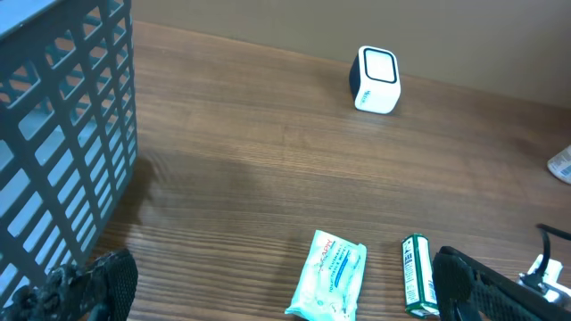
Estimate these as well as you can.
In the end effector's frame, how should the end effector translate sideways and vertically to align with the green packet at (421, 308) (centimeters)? The gripper should go 15.5 centimeters to the right and 22.5 centimeters down.
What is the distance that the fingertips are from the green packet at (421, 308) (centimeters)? About 31.3 centimeters straight-line.
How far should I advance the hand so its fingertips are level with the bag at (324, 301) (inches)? Roughly 5.5 inches ahead of the tips.
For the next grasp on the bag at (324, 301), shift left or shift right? I'd say right.
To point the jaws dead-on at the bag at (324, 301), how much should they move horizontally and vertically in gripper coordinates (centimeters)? Aligning the claw with the bag at (324, 301) in the end effector's frame takes 4.0 centimeters to the right and 19.8 centimeters down.
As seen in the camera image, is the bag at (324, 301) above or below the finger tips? The bag at (324, 301) appears below the finger tips in the camera image.
